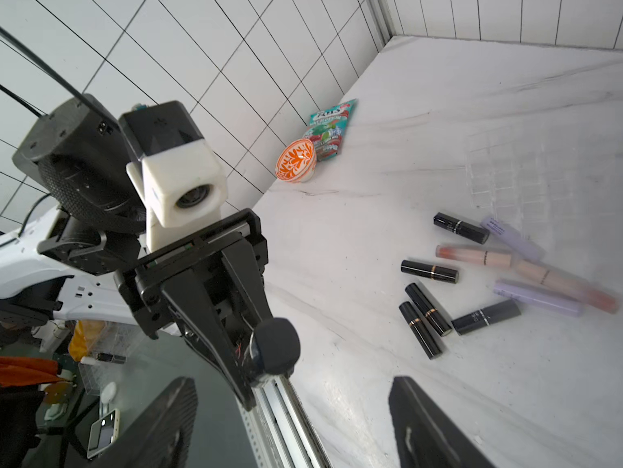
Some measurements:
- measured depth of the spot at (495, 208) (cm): 43.6
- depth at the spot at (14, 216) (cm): 51.9
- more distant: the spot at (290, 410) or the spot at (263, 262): spot at (290, 410)
